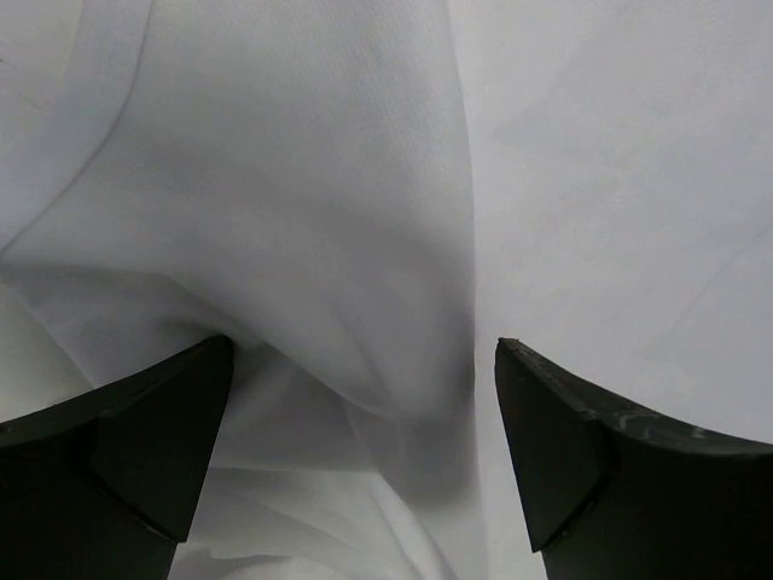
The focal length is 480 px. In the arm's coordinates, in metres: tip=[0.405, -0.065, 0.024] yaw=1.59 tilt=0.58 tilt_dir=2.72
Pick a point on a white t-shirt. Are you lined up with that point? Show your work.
White t-shirt: pixel (259, 172)
Going straight down, the gripper lands at: (358, 344)
Error right in the picture: about -0.026 m
Error up in the picture: about 0.054 m
Picture right, in the arm's axes = (cos(yaw), sin(yaw)) = (cos(1.59), sin(1.59)) = (-0.019, 1.000)
Picture up, in the arm's axes = (-sin(yaw), cos(yaw)) = (-1.000, -0.019)
Move = error right * picture right + error up * picture up = -0.026 * (-0.019, 1.000) + 0.054 * (-1.000, -0.019) = (-0.054, -0.027) m
New position = tip + move = (0.405, -0.065) + (-0.054, -0.027) = (0.351, -0.092) m
Distance to move = sqrt((-0.054)^2 + (-0.027)^2) = 0.060 m
Lined up (within 0.02 m)? 0.060 >= 0.02, so no
